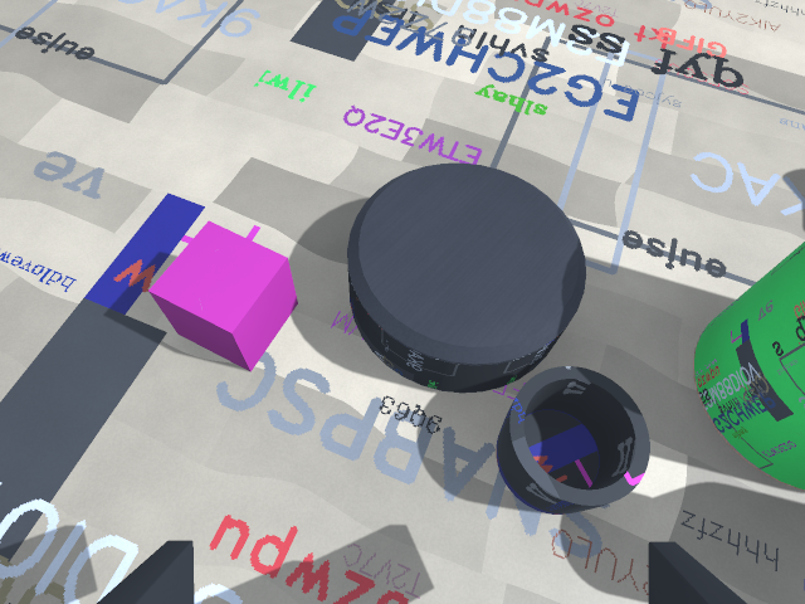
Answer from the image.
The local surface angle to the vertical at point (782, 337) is 0°.
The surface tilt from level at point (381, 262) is 0°.
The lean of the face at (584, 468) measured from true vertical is 90°.
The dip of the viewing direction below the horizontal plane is 61°.
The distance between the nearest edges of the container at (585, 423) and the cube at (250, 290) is 9 centimetres.
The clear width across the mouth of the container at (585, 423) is 3 centimetres.
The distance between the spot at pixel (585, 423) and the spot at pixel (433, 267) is 8 centimetres.
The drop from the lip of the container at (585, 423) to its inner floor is 3 centimetres.
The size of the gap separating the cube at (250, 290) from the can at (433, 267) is 2 centimetres.
